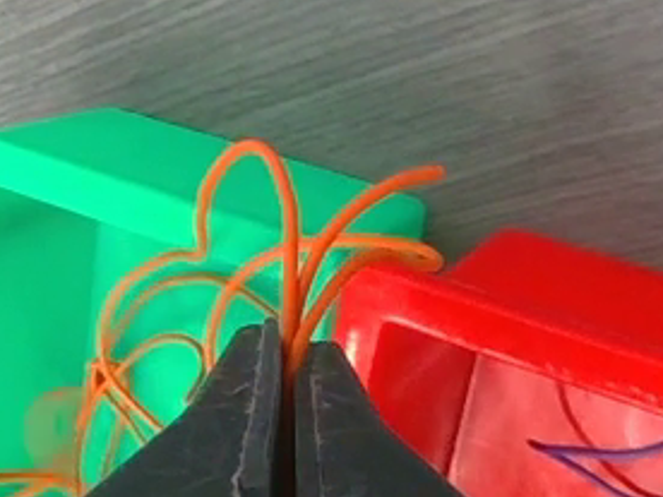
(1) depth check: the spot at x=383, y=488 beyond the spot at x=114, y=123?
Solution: no
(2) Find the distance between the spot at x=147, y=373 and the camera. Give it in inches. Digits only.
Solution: 12
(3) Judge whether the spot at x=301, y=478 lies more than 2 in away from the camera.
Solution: yes
